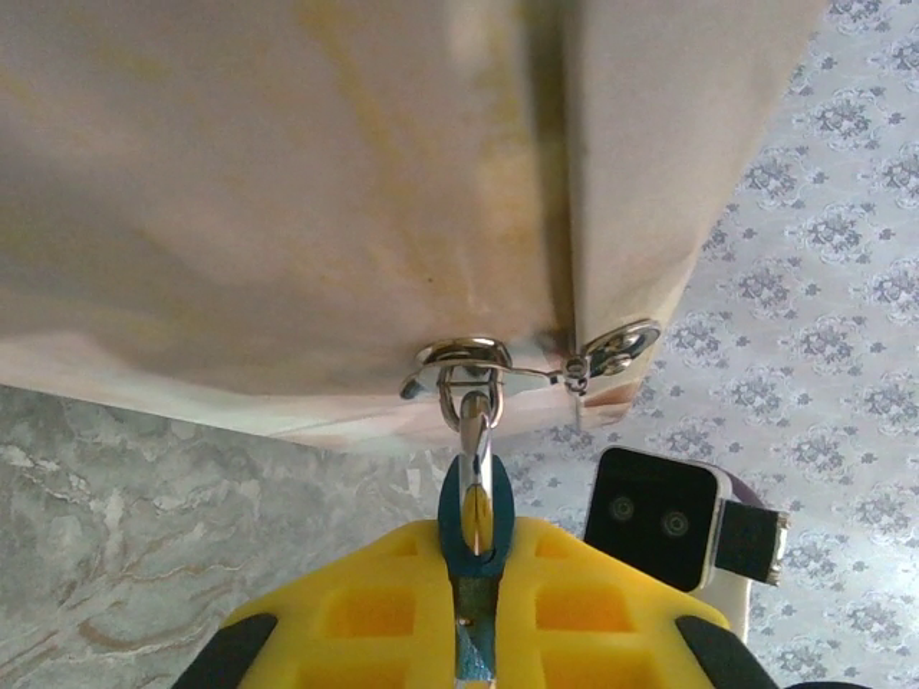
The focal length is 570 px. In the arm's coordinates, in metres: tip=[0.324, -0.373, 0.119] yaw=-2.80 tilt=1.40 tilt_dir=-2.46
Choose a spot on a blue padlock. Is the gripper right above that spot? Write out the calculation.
Blue padlock: pixel (455, 537)
Going straight down, the gripper lands: left of the image
Offset right in the image ~ -0.012 m, ignoring height (the point only appears right of the landing spot because of the viewpoint)
Offset up in the image ~ 0.008 m
Image right, in the arm's axes = (cos(yaw), sin(yaw)) = (cos(-2.80), sin(-2.80)) = (-0.942, -0.335)
Image up, in the arm's axes = (-sin(yaw), cos(yaw)) = (0.335, -0.942)
Move = offset right * image right + offset up * image up = -0.012 * (-0.942, -0.335) + 0.008 * (0.335, -0.942) = (0.014, -0.004) m
New position = tip + move = (0.324, -0.373) + (0.014, -0.004) = (0.338, -0.377) m
Length of the move = sqrt(0.014**2 + (-0.004)**2) = 0.015 m
Lined up (within 0.02 m)? 0.015 < 0.02, so yes
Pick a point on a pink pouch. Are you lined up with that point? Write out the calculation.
Pink pouch: pixel (287, 187)
Going straight down, the gripper lands: left of the image
Offset right in the image ~ -0.040 m, ignoring height (the point only appears right of the landing spot because of the viewpoint)
Offset up in the image ~ 0.054 m
Image right, in the arm's axes = (cos(yaw), sin(yaw)) = (cos(-2.80), sin(-2.80)) = (-0.942, -0.335)
Image up, in the arm's axes = (-sin(yaw), cos(yaw)) = (0.335, -0.942)
Move = offset right * image right + offset up * image up = -0.040 * (-0.942, -0.335) + 0.054 * (0.335, -0.942) = (0.056, -0.037) m
New position = tip + move = (0.324, -0.373) + (0.056, -0.037) = (0.380, -0.410) m
Length of the move = sqrt(0.056**2 + (-0.037)**2) = 0.067 m
Lined up (within 0.02 m)? 0.067 >= 0.02, so no
